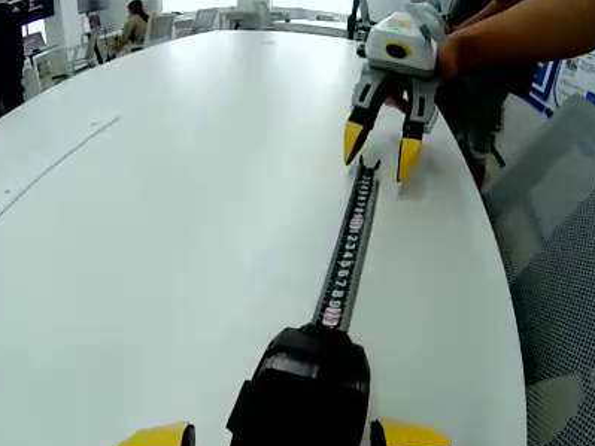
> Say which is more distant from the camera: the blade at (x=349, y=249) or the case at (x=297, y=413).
the blade
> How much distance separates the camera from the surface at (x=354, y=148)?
around 0.351 metres
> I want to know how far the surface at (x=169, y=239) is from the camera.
around 0.262 metres
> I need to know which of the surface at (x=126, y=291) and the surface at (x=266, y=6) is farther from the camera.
the surface at (x=266, y=6)
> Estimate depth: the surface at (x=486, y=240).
around 0.302 metres
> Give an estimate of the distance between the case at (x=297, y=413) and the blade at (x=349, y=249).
around 0.179 metres
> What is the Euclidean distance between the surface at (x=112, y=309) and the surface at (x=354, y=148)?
around 0.291 metres
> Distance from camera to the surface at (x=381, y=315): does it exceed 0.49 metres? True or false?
false
